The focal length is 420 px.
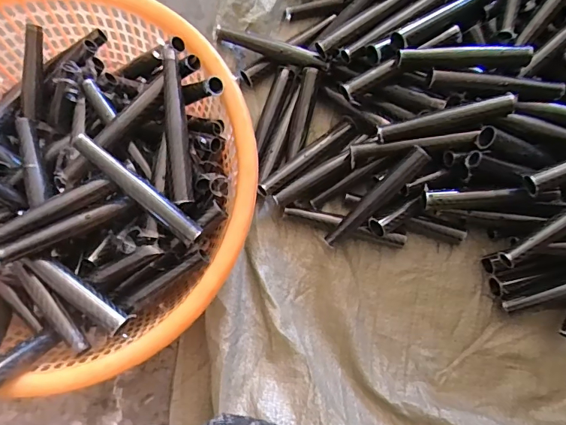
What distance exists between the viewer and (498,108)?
1.508 ft

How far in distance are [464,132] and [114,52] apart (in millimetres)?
421

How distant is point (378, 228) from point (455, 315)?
5.72 inches

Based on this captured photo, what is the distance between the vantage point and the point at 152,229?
0.421 m

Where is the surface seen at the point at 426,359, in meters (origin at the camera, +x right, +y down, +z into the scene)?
(0.168, 0.172, 0.494)

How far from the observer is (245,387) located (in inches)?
17.60

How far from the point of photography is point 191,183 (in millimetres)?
426

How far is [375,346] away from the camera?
1.621ft

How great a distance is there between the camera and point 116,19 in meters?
0.467

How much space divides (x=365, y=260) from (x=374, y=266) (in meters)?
0.012

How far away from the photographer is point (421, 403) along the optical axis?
46.2 centimetres

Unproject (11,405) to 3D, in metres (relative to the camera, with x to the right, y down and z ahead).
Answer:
(-0.289, 0.206, 0.450)

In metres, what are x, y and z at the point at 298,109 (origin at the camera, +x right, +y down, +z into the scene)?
(0.019, -0.128, 0.523)

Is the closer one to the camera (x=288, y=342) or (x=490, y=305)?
(x=288, y=342)

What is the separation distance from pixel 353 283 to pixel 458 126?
0.216m

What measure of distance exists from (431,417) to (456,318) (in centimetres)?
11.7

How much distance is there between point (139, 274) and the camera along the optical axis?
435mm

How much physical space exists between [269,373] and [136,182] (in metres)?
0.245

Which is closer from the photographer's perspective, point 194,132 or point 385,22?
point 194,132

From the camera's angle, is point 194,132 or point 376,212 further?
point 376,212

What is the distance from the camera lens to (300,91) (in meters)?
0.525
